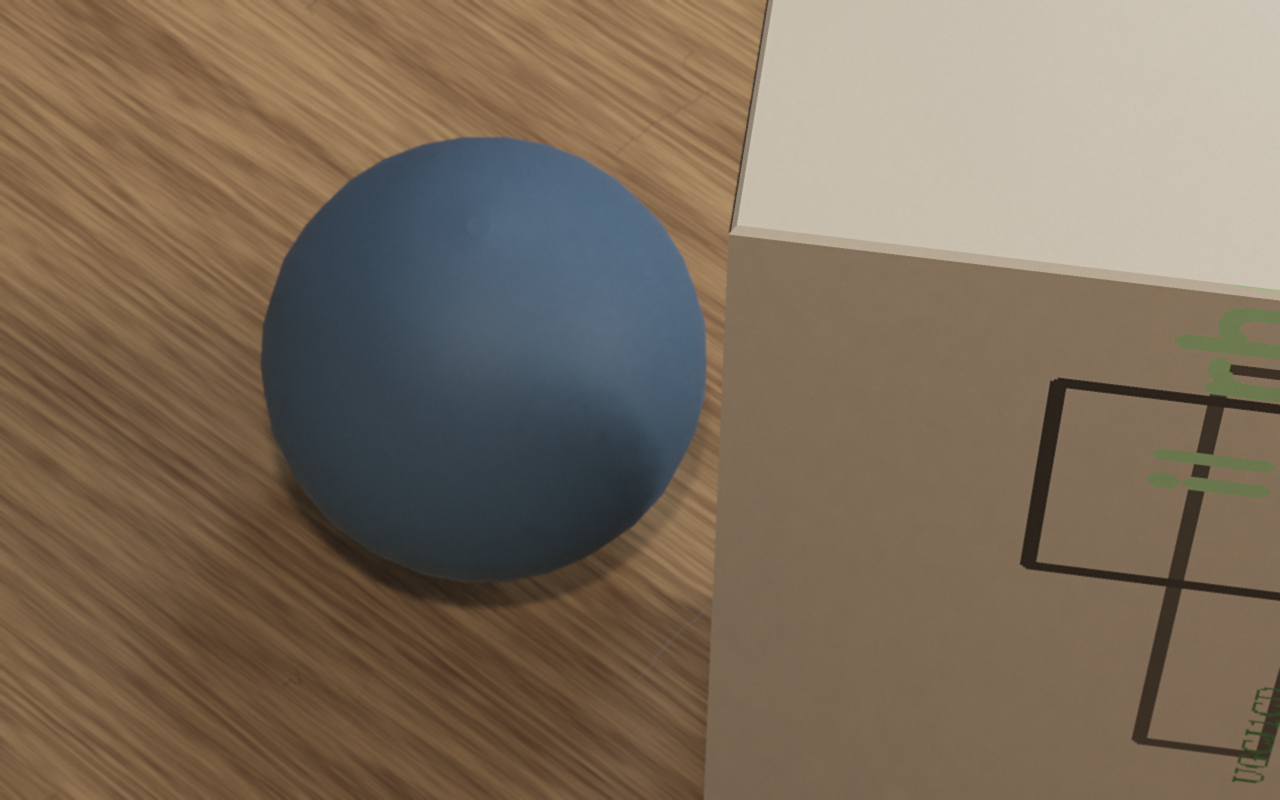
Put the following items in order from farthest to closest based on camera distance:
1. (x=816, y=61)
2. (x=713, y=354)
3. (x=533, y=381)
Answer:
(x=713, y=354) > (x=533, y=381) > (x=816, y=61)

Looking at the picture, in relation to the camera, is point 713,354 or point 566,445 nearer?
point 566,445

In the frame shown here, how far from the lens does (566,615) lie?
0.60 m

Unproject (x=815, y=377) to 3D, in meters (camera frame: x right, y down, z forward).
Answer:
(0.020, -0.003, 0.450)

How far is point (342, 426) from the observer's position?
0.56 m

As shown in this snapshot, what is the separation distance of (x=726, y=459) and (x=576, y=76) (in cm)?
20.5

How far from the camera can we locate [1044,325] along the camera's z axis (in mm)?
435

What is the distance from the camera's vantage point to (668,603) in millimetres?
603

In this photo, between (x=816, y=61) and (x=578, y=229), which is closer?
(x=816, y=61)

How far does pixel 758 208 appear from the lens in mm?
431

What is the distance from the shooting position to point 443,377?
55.5cm

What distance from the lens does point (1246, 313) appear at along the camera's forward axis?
16.84 inches

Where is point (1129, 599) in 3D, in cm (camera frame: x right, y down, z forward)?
(6.0, 2.4, 47.9)

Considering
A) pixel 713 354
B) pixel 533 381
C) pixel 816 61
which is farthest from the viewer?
pixel 713 354

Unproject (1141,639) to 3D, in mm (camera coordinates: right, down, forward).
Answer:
(62, 30, 486)

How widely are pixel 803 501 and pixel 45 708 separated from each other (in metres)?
0.17

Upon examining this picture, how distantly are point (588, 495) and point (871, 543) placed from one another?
0.315ft

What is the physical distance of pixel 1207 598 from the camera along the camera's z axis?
0.48m

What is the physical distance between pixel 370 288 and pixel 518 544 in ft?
0.14

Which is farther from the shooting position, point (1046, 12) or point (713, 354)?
point (713, 354)

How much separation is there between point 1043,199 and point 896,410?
0.114ft

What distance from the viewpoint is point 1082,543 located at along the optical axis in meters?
0.47

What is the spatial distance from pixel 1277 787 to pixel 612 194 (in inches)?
5.28
